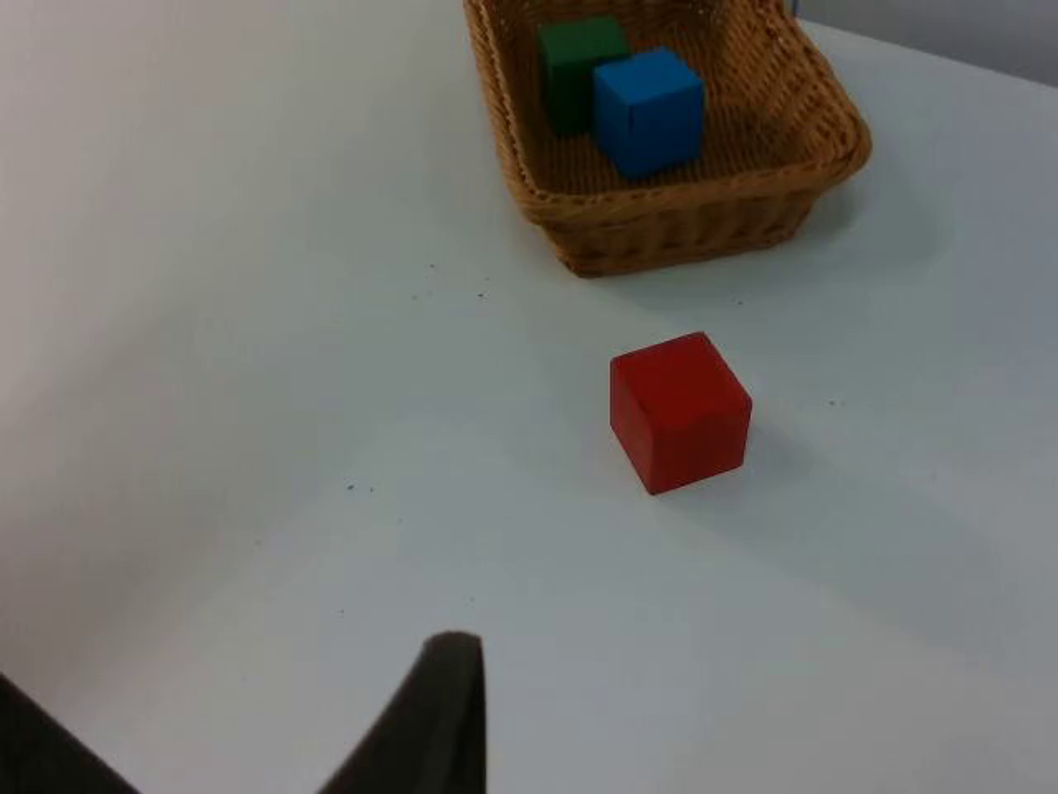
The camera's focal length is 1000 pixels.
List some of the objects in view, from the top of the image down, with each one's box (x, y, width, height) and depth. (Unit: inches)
1. brown wicker basket: [465, 0, 406, 276]; 24.1 in
2. green cube: [537, 15, 93, 121]; 24.4 in
3. blue cube: [593, 48, 113, 131]; 23.0 in
4. red cube: [610, 332, 142, 163]; 17.5 in

